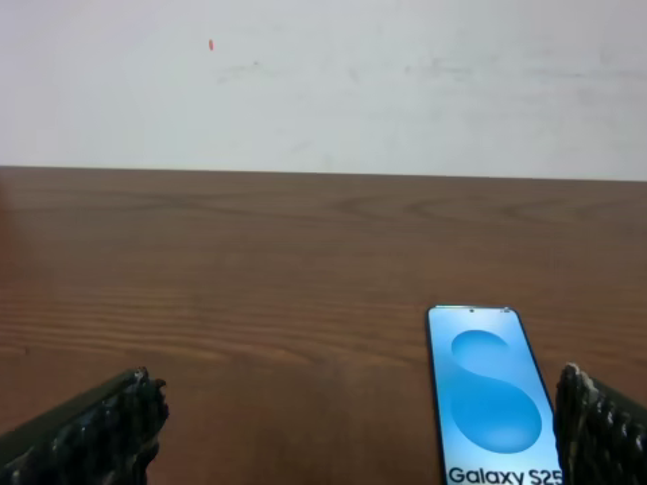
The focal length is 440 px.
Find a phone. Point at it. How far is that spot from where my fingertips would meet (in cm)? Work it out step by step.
Where the fingertips would meet: at (359, 397), depth ≈ 9.5 cm
Phone: at (492, 404), depth ≈ 28.1 cm
Ahead = object depth - fingertip depth = 28.1 - 9.5 = 18.6 cm
Right of the fingertips ≈ 8.4 cm
Down from the fingertips ≈ 7.1 cm
Straight-line distance = √(ahead² + right² + down²) = √(18.6² + 8.4² + 7.1²) = 21.6 cm
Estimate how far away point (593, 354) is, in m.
0.329
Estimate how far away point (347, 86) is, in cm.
56.0
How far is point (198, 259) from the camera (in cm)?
43.4
